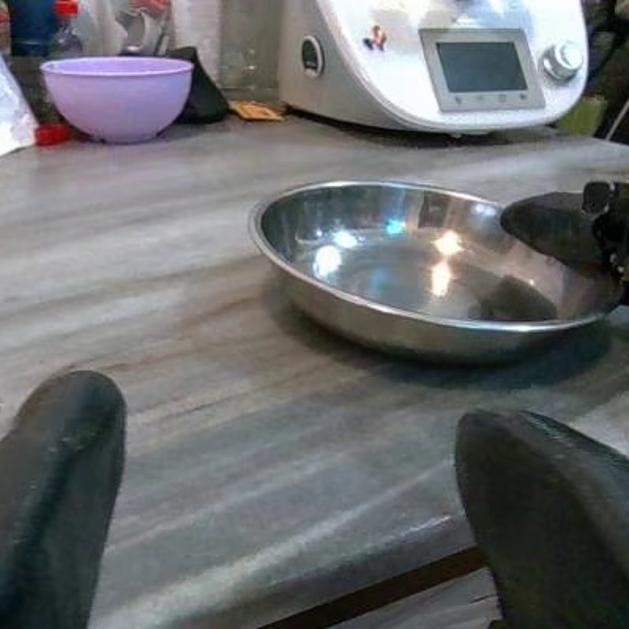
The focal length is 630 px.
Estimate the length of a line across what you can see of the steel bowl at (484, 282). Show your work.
Actual size ≈ 13.9 cm
Opposite edges: (256, 241), (614, 306)
Size in pixels = √((614 - 256)² + (306 - 241)²) = 364 px
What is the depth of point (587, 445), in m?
0.078
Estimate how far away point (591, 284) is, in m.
0.267
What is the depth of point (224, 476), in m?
0.193
